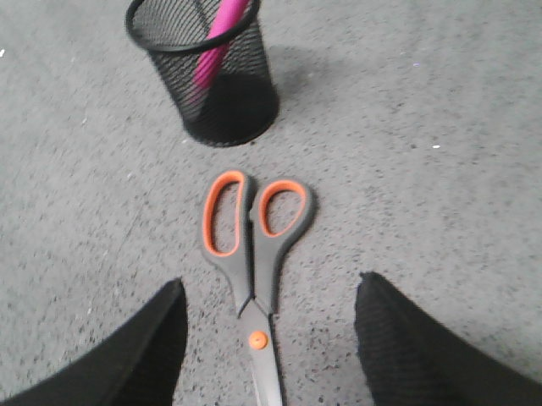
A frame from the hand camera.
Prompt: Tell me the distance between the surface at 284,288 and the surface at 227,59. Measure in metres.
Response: 0.148 m.

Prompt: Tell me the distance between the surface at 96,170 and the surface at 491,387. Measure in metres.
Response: 0.323 m.

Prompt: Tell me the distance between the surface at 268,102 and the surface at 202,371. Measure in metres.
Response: 0.193 m.

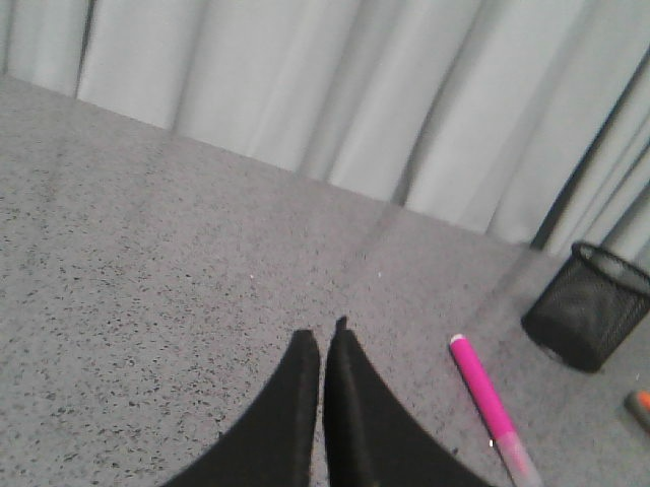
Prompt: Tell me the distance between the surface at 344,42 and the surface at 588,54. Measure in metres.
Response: 0.318 m.

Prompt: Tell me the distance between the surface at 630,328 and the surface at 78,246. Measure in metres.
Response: 0.446 m.

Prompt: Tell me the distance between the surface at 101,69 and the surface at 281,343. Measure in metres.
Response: 0.381 m.

